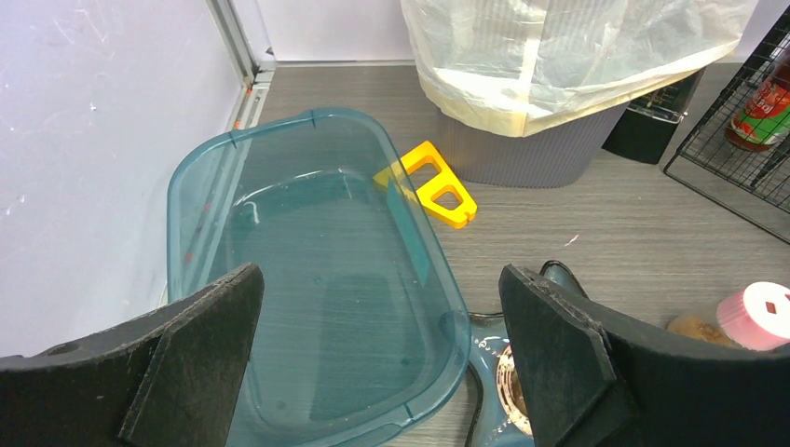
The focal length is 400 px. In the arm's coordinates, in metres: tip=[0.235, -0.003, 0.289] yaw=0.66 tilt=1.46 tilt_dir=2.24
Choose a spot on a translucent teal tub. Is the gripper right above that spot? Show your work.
Translucent teal tub: at (278, 204)
Where the gripper would land: (405, 407)
Gap right in the image ≈ -0.162 m
Gap up in the image ≈ 0.243 m
Image right, in the arm's axes = (cos(yaw), sin(yaw)) = (cos(0.66), sin(0.66)) = (0.790, 0.613)
Image up, in the arm's axes = (-sin(yaw), cos(yaw)) = (-0.613, 0.790)
Move = gap right × image right + gap up × image up = -0.162 × (0.790, 0.613) + 0.243 × (-0.613, 0.790) = (-0.277, 0.093) m
Goal = tip + move = (0.235, -0.003) + (-0.277, 0.093) = (-0.042, 0.090) m
Length of the move = √((-0.277)² + 0.093²) = 0.292 m
Lined up (within 0.02 m)? 0.292 ≥ 0.02, so no
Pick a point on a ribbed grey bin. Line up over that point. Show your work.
Ribbed grey bin: at (541, 160)
Where the gripper would land: (405, 407)
Gap right in the image ≈ 0.163 m
Gap up in the image ≈ 0.254 m
Image right, in the arm's axes = (cos(yaw), sin(yaw)) = (cos(0.66), sin(0.66)) = (0.790, 0.613)
Image up, in the arm's axes = (-sin(yaw), cos(yaw)) = (-0.613, 0.790)
Move = gap right × image right + gap up × image up = 0.163 × (0.790, 0.613) + 0.254 × (-0.613, 0.790) = (-0.027, 0.301) m
Goal = tip + move = (0.235, -0.003) + (-0.027, 0.301) = (0.208, 0.298) m
Length of the move = √((-0.027)² + 0.301²) = 0.302 m
Already lined up (within 0.02 m)? 0.302 ≥ 0.02, so no
